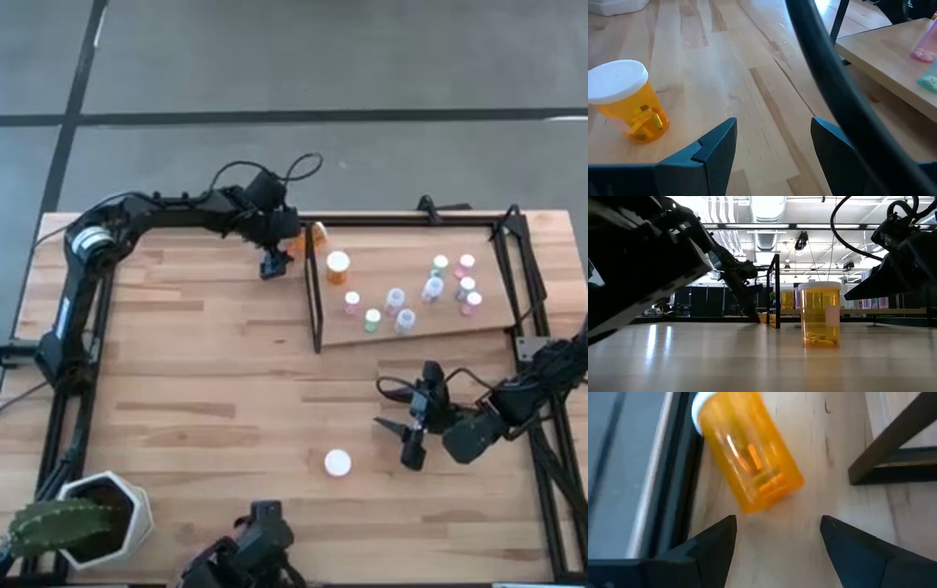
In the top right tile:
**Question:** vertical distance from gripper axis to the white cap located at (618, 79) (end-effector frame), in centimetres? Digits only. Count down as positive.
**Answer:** -2.2

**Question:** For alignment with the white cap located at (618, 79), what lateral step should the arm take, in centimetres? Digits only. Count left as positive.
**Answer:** 11.9

